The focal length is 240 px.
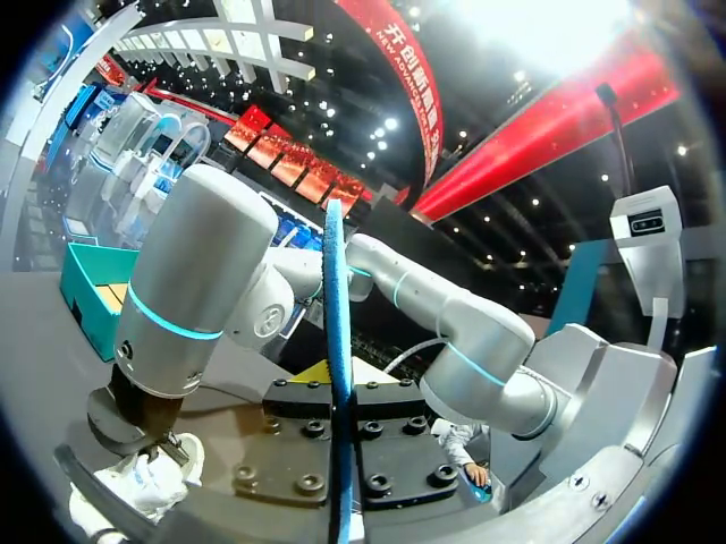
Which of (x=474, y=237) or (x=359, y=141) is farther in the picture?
(x=474, y=237)

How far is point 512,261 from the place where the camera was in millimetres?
5776

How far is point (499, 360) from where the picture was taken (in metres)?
0.267

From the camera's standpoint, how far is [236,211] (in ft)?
0.446

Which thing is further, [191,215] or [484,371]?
[484,371]

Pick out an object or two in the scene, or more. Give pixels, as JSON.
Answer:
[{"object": "insole", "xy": [337, 319]}]

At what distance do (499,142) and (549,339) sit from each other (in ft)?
11.867

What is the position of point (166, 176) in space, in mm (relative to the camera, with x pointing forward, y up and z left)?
(3582, 1998, 3963)

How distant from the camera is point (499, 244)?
5.598m

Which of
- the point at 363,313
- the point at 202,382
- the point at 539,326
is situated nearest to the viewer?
the point at 202,382

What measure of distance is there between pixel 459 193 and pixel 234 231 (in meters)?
4.821

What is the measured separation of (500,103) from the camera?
8.879 feet

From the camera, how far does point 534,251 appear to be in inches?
194.75

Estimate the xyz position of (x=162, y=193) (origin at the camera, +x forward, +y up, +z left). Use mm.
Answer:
(3537, 1594, 3919)

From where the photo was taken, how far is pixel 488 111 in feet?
9.894

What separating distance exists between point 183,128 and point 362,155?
447.5 cm

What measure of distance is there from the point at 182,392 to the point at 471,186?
4.628 metres

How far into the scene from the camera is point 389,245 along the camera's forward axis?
233.0cm
